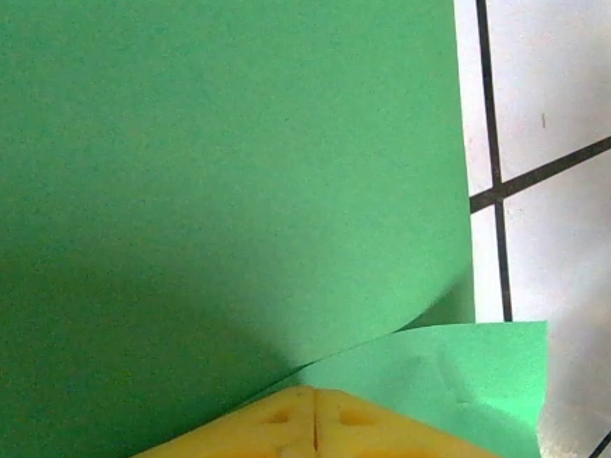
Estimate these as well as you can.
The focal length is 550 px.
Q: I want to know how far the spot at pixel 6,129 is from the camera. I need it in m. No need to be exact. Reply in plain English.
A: The spot at pixel 6,129 has a depth from the camera of 0.06 m.
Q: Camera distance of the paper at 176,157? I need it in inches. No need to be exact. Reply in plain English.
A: Seen from the camera, the paper at 176,157 lies at a depth of 3 in.
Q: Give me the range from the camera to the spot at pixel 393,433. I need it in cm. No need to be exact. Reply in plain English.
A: In this image, the depth of the spot at pixel 393,433 is roughly 7 cm.
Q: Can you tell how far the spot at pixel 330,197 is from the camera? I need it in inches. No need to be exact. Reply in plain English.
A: The camera is separated from the spot at pixel 330,197 by 4 in.
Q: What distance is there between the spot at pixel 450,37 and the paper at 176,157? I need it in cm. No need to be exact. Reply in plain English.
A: The direct distance between the spot at pixel 450,37 and the paper at 176,157 works out to 7 cm.
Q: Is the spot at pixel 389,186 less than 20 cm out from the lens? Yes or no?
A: yes
